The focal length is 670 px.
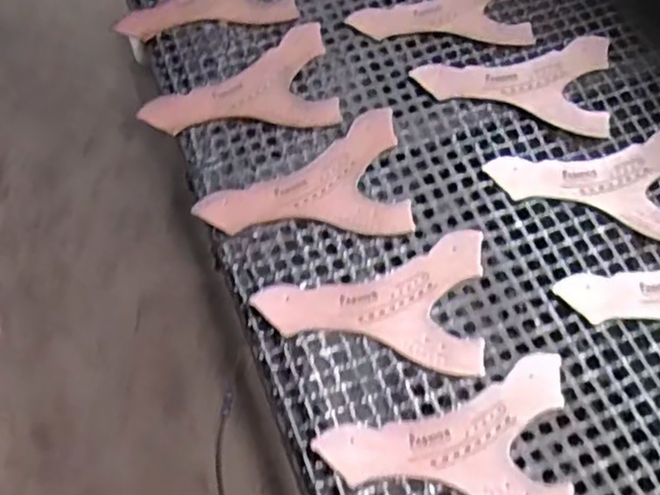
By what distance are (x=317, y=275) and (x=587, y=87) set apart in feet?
1.18

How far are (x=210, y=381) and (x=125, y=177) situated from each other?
1.693ft

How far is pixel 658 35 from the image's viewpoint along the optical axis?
73.8cm

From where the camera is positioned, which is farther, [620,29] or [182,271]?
[182,271]

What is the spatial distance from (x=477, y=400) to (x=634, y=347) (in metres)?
0.15

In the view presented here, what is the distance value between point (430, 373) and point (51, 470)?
91.5 cm

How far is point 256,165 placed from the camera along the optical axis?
0.68 m

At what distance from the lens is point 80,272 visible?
142.1 cm

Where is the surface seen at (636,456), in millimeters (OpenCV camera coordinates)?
(252, 172, 548)

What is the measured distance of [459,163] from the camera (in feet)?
2.21

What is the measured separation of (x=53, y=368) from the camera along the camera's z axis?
4.346ft

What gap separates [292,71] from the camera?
72.3cm

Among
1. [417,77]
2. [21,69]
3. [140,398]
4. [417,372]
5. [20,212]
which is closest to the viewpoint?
[417,372]

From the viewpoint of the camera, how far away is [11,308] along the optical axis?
4.514ft

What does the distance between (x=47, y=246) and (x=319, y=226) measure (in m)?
1.00

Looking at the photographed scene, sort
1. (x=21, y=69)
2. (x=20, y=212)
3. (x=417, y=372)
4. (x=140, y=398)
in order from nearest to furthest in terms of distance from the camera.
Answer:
(x=417, y=372), (x=140, y=398), (x=20, y=212), (x=21, y=69)

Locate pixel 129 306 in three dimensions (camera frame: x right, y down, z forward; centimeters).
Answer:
(-41.6, 12.3, 139.0)

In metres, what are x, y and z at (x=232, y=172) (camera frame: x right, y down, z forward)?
(-0.098, -0.075, 0.671)

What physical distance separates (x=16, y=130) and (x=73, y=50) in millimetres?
261

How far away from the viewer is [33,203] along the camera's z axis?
1485 millimetres

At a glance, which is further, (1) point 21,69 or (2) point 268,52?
(1) point 21,69

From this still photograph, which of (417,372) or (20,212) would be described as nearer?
(417,372)

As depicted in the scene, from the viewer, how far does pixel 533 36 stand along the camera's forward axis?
745mm
